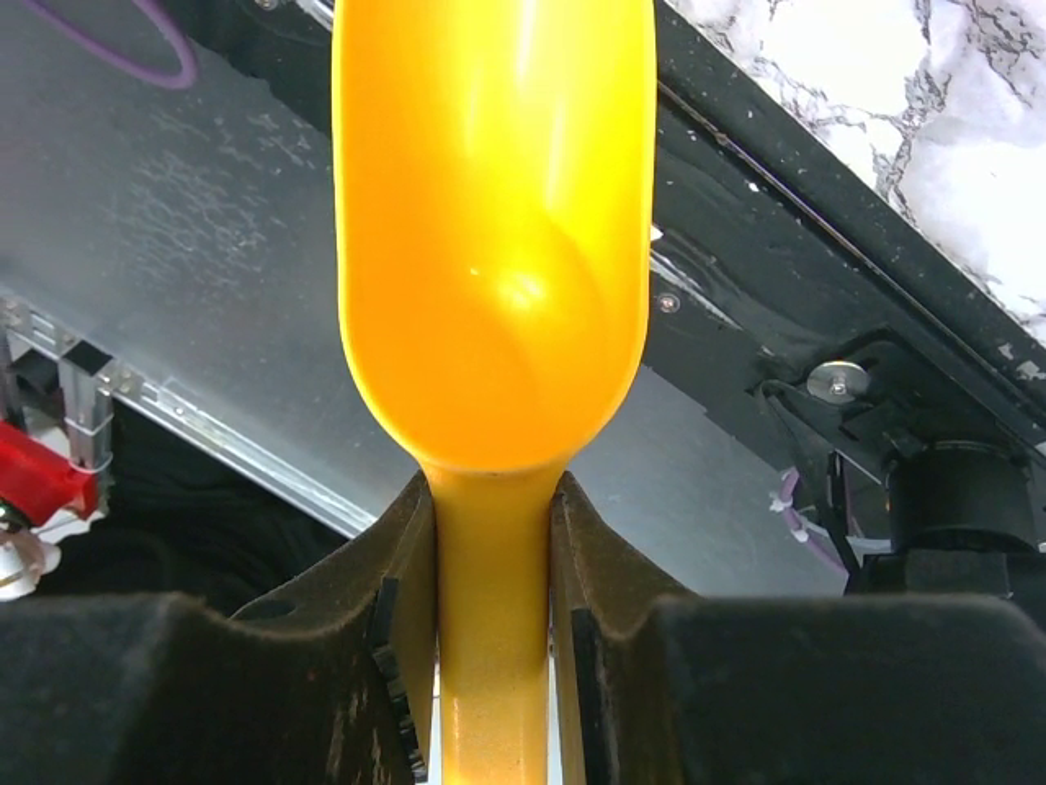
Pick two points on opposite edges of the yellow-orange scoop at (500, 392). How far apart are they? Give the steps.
Actual span ≈ 5.1 cm
Endpoints: (360, 392), (628, 392)
Span in the image = 628 − 360 = 268 px
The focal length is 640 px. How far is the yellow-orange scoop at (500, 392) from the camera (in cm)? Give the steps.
Depth = focal length × actual span ÷ span in the image = 640 × 5.1 ÷ 268 = 12.2 cm
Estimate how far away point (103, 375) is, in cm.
63.0
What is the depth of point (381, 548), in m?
0.096
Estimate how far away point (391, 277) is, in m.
0.117
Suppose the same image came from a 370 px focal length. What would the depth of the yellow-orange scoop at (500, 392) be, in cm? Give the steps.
Depth = focal length × actual span ÷ span in the image = 370 × 5.1 ÷ 268 = 7.0 cm
